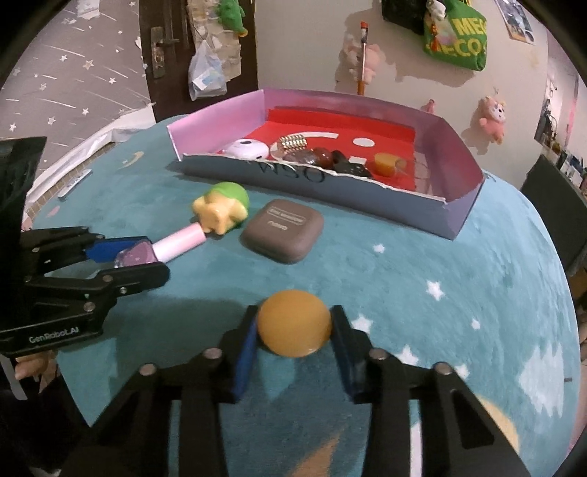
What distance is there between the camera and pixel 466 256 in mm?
153

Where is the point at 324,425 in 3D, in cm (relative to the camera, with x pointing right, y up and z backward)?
(1.5, -8.4, -8.7)

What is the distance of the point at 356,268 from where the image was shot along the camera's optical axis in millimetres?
150

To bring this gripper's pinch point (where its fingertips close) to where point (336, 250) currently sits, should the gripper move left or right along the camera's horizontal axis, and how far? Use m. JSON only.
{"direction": "right", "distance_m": 0.030}

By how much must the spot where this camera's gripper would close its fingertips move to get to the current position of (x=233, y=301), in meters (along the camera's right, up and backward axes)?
(-0.039, 0.007, -0.006)

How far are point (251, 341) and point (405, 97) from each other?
1326 mm

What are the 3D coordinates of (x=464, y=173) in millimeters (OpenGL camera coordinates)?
(159, 76, -155)

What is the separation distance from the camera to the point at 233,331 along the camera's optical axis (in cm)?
9.5

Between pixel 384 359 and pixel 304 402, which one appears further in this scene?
pixel 304 402

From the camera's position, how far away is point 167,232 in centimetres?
17.9

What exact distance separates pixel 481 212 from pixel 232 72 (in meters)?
1.313

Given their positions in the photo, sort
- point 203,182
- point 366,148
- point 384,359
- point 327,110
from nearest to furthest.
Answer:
point 384,359
point 203,182
point 366,148
point 327,110

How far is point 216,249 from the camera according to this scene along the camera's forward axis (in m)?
0.164

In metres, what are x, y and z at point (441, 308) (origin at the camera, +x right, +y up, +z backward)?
(0.099, -0.036, -0.126)

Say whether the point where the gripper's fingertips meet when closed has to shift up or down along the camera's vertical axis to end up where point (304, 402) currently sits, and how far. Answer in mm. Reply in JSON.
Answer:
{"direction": "down", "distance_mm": 38}

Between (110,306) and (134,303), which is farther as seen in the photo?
(134,303)

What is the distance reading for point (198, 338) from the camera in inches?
4.67

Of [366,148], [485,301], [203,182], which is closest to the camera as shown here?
[485,301]

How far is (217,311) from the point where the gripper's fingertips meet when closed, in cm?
4.9

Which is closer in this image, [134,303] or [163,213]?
[134,303]

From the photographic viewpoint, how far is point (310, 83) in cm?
104.6

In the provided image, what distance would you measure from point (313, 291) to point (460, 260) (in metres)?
0.128

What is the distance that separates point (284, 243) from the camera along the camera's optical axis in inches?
5.71

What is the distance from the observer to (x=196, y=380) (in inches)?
2.41

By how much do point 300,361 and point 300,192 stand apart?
5.62 inches

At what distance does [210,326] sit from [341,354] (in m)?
0.079

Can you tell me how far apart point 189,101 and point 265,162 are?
1.011m
